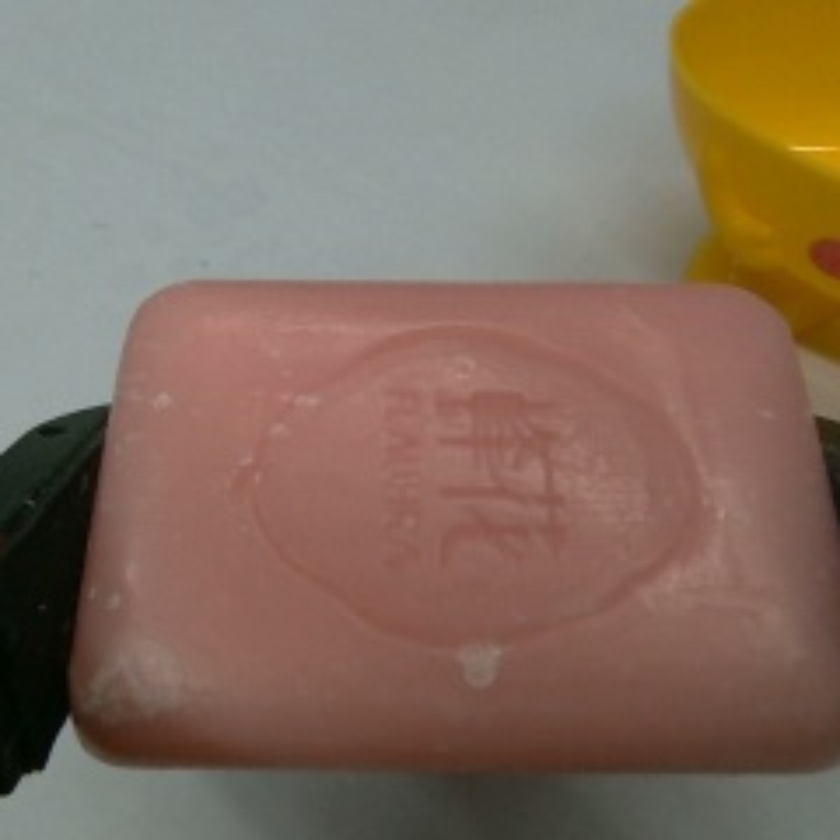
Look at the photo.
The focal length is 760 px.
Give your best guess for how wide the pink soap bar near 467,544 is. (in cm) around 4.9 centimeters
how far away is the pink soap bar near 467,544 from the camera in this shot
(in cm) around 7.2 centimeters
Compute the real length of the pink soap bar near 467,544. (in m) around 0.072 meters
